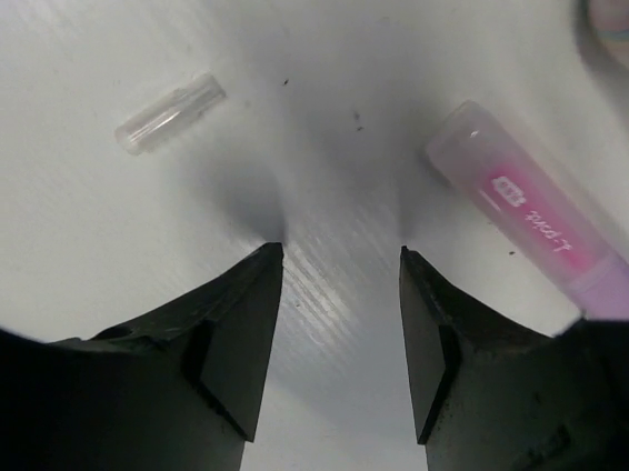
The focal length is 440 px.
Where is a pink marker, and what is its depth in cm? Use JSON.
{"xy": [480, 159], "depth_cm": 13.4}
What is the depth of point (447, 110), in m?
0.138
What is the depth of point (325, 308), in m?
0.168
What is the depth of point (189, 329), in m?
0.076
